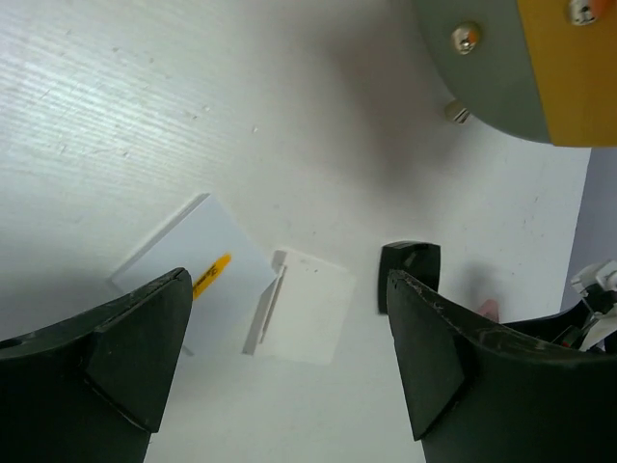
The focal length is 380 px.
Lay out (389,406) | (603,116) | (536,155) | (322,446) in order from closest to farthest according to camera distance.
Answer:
(603,116)
(322,446)
(389,406)
(536,155)

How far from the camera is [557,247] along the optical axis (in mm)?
581

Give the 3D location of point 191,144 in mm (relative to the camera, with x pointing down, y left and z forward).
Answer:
(-55, 67, 230)

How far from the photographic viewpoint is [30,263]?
18.9cm

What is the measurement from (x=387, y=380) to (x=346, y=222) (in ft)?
0.555

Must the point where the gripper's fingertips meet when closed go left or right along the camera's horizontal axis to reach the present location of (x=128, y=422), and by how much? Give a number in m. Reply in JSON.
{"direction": "left", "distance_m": 0.039}

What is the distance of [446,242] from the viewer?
40.2 cm

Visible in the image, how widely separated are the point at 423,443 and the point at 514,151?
45.6 centimetres

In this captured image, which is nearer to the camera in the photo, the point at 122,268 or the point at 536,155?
the point at 122,268

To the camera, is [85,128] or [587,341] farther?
[587,341]

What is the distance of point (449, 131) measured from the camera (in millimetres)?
381

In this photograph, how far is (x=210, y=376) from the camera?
0.256 meters

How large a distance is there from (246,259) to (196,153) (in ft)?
0.249

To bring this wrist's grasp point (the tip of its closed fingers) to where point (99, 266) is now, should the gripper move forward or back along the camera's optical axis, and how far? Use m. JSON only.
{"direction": "forward", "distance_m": 0.058}

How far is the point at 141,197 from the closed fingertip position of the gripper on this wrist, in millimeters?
116

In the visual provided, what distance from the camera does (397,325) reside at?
13.2 cm

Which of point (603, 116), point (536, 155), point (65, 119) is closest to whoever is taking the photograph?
point (65, 119)

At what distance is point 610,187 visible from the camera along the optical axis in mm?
641

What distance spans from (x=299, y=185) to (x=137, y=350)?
19.6cm

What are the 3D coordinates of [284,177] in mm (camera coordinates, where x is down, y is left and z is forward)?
(-42, 12, 272)

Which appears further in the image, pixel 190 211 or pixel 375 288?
pixel 375 288

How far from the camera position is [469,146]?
405mm

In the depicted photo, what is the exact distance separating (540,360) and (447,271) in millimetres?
369

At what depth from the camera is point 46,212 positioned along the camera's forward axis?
191 mm

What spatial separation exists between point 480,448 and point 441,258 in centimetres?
30.7

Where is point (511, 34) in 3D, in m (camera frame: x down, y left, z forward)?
(-0.143, -0.150, 0.267)

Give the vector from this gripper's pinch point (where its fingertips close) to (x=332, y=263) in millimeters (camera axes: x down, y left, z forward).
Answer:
(7, -31, 161)
